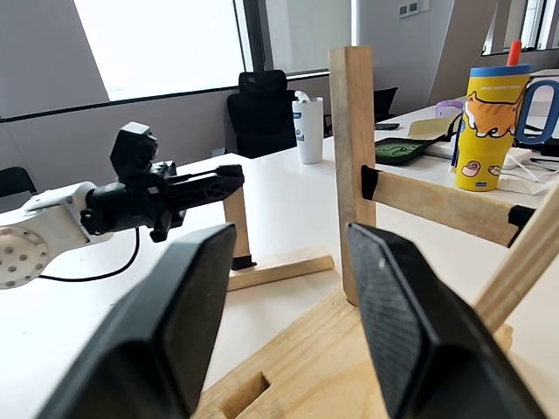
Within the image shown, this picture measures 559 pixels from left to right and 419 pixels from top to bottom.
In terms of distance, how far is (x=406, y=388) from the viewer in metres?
0.060

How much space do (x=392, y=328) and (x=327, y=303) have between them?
0.198 meters

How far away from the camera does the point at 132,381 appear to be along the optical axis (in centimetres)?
5.4

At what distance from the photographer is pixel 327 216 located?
0.470 m

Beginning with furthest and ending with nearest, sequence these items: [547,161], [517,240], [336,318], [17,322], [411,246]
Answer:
[547,161]
[17,322]
[336,318]
[517,240]
[411,246]

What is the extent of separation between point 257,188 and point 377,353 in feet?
1.913

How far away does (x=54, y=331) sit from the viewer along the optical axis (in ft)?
0.961

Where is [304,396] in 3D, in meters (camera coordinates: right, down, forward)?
(0.014, 0.121, 0.184)

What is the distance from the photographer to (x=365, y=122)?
21.9cm

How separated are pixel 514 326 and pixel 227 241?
11.21 inches

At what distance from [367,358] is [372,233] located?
0.161m

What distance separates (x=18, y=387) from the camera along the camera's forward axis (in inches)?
9.26

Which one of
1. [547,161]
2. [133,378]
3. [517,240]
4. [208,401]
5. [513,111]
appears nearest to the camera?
[133,378]

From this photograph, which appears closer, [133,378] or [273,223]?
[133,378]

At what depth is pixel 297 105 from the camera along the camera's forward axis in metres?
0.716

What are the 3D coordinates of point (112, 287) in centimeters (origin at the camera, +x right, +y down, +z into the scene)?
(-22.7, 8.6, 35.0)

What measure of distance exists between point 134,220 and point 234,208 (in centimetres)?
9.8

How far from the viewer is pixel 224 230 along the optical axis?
0.304ft

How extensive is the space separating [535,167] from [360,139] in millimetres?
575

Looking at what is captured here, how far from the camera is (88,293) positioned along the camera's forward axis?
0.344 metres

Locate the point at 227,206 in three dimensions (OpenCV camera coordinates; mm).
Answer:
(-61, -17, 284)

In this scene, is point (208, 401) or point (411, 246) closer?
point (411, 246)
